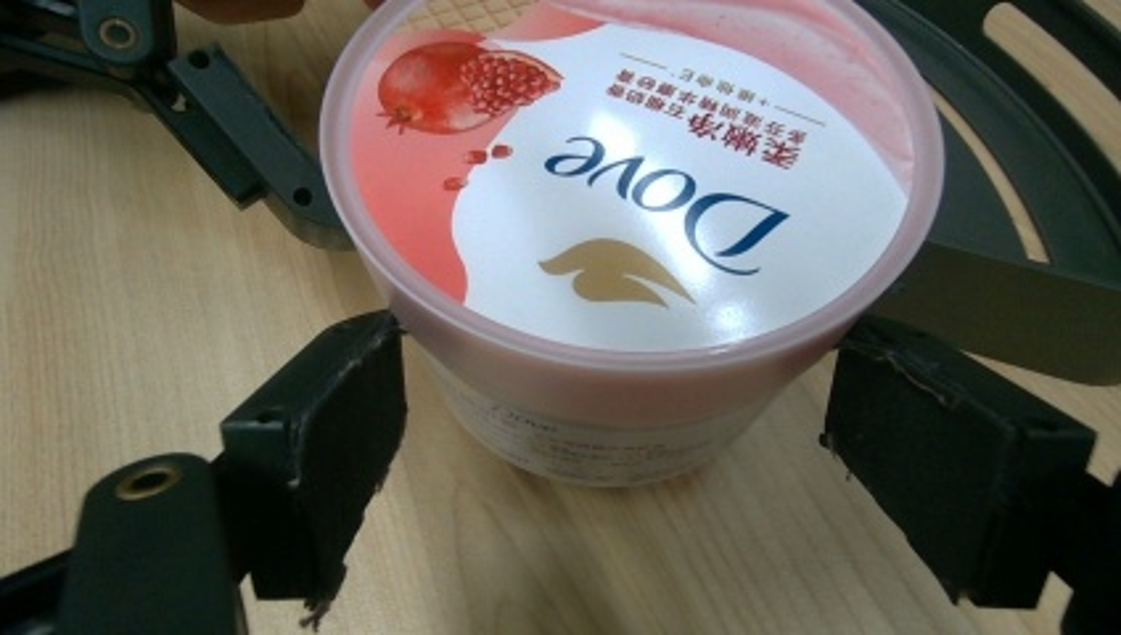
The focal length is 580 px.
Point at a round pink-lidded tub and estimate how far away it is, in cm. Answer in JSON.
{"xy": [635, 173], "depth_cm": 7.4}
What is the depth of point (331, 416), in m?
0.068
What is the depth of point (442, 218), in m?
0.071
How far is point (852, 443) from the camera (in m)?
0.087
